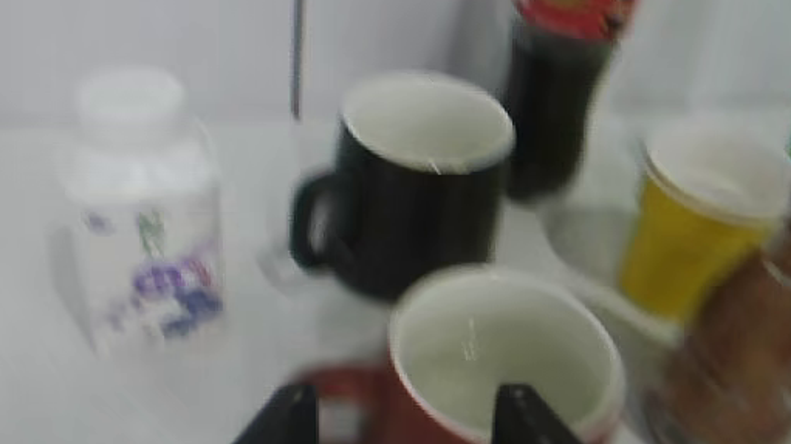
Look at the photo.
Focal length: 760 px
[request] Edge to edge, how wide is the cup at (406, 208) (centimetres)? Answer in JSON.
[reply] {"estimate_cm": 8.0}
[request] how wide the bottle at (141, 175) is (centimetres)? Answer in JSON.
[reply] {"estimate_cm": 5.3}
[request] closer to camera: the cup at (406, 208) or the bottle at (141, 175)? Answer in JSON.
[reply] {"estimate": "bottle"}
